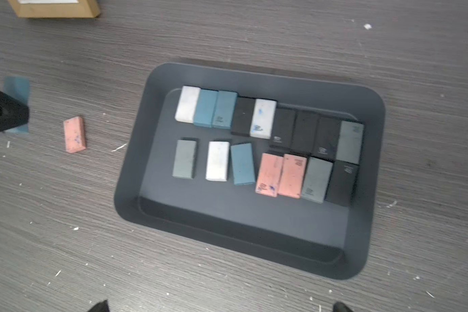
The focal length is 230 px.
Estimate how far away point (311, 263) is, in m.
0.25
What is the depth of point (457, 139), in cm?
24.8
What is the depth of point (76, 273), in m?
0.30
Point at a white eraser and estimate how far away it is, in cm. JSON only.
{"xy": [218, 148], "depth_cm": 27.9}
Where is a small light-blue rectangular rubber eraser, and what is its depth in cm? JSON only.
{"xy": [240, 151], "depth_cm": 27.4}
